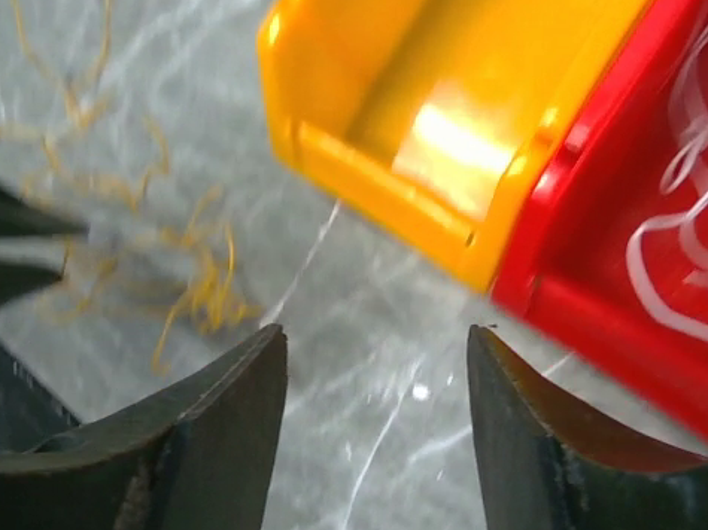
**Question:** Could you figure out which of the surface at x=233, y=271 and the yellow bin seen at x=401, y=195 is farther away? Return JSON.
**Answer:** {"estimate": "surface at x=233, y=271"}

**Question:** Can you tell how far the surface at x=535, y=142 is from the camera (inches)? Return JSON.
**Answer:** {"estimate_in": 7.2}

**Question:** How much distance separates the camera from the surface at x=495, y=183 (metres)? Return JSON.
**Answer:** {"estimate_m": 0.263}

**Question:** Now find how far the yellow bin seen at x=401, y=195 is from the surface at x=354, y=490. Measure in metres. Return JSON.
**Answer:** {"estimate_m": 0.144}

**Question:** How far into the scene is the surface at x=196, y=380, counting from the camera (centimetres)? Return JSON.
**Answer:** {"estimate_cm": 10.7}

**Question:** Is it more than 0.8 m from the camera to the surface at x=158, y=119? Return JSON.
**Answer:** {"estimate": false}

